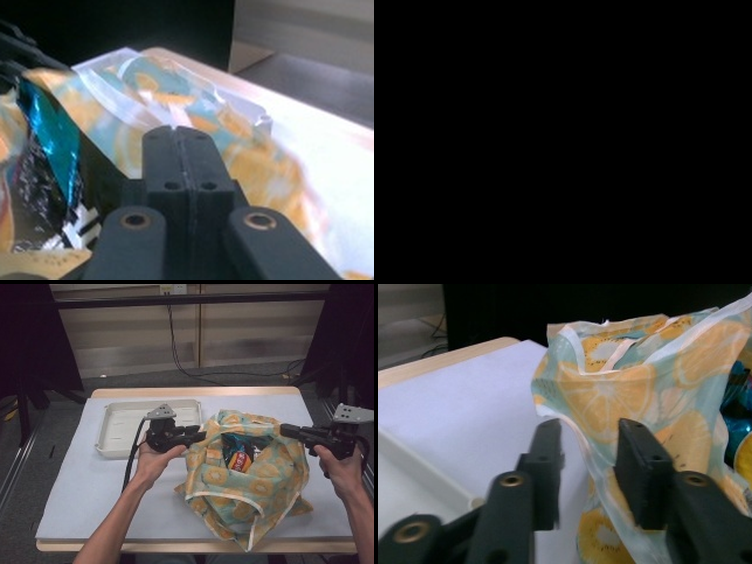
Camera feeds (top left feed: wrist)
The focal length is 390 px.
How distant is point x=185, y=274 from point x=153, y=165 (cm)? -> 2.5 cm or so.
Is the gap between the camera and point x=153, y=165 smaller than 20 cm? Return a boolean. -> true
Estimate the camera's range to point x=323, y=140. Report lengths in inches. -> The camera is 18.5 in from point x=323, y=140.
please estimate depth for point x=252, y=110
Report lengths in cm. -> The depth is 47.5 cm.
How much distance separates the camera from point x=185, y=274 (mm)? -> 85 mm.
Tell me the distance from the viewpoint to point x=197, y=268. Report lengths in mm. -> Point x=197, y=268 sits about 85 mm away.
